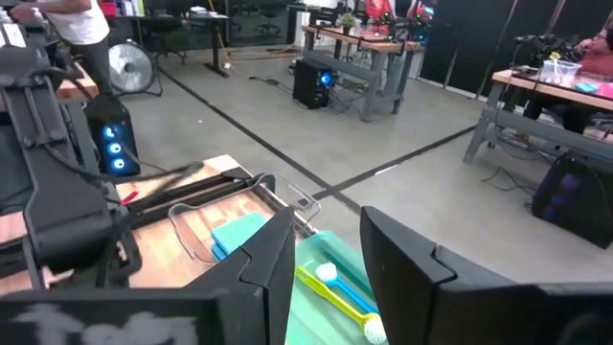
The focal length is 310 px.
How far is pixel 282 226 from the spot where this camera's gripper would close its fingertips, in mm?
28

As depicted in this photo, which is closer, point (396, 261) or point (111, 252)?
point (396, 261)

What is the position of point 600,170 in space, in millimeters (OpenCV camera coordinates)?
(1847, 3, 1929)

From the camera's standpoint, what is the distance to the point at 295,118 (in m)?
3.510

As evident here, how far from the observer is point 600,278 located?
1.814 meters

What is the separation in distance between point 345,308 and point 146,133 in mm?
2859

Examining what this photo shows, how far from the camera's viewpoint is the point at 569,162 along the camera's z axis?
2.040 metres

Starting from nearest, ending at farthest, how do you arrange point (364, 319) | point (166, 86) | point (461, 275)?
point (461, 275) < point (364, 319) < point (166, 86)

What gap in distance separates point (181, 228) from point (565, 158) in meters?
2.459

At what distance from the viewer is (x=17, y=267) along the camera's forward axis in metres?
0.533

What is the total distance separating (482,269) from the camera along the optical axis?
0.208 feet

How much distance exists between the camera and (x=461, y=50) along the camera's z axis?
467.7 cm

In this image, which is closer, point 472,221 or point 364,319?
point 364,319

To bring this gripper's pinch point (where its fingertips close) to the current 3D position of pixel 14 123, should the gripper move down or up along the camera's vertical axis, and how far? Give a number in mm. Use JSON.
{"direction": "up", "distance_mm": 63}

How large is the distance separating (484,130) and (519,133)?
334 mm

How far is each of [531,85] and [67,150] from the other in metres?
2.909

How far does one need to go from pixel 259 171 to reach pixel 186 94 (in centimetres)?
198.4

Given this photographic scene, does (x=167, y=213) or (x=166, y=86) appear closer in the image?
(x=167, y=213)

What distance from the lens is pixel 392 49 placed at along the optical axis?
129.08 inches

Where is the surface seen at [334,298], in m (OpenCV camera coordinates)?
(0.052, 0.222, 0.537)

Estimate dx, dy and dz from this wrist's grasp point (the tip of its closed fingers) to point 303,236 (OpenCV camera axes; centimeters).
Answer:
(-1.5, 12.7, 57.7)

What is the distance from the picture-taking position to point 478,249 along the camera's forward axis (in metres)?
1.936

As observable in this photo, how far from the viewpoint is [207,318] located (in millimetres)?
34

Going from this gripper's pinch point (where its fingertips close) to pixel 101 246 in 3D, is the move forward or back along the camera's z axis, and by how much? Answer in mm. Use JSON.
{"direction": "forward", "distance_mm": 189}

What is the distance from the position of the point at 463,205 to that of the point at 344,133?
138.0cm

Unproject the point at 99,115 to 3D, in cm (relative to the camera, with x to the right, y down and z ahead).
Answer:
(-126.3, -33.3, 189.5)

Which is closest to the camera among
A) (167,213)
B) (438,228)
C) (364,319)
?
(364,319)
